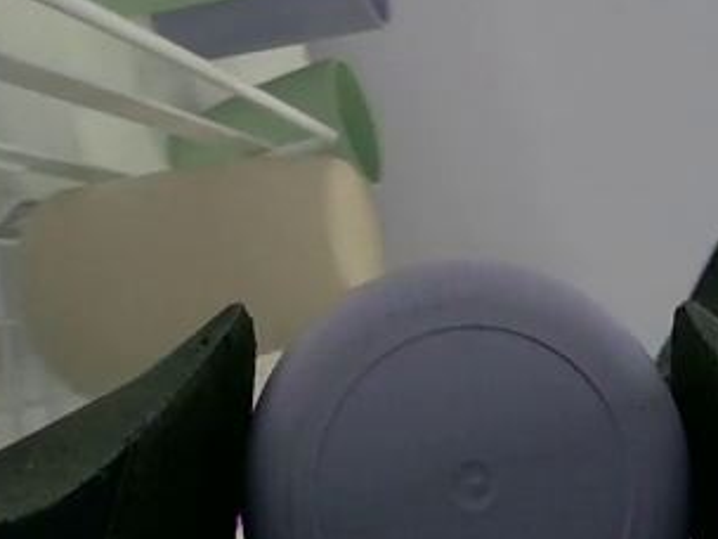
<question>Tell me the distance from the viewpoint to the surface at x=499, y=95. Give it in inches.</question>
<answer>33 in</answer>
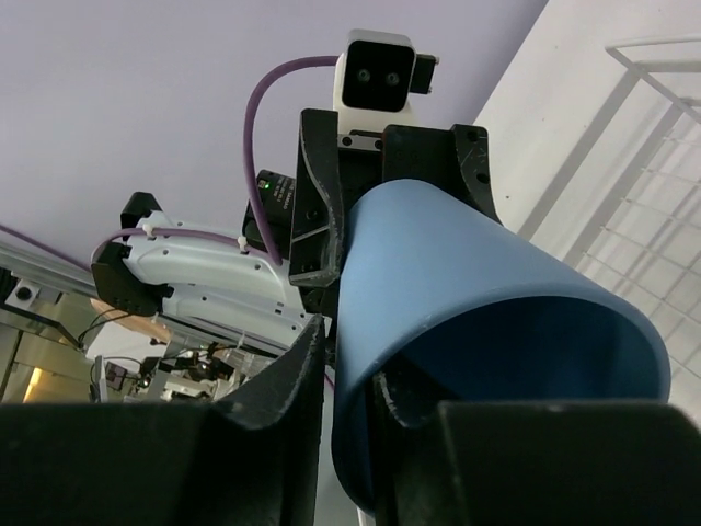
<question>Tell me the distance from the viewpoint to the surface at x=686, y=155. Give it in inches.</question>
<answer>14 in</answer>
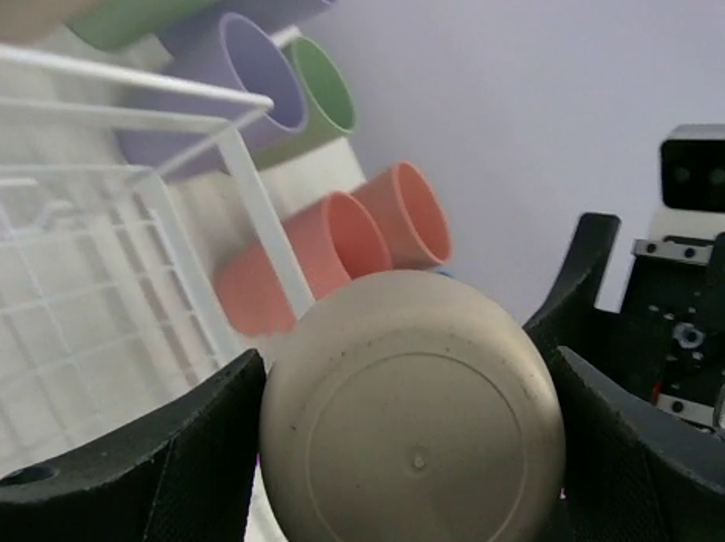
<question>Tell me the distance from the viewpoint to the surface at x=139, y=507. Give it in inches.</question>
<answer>3 in</answer>
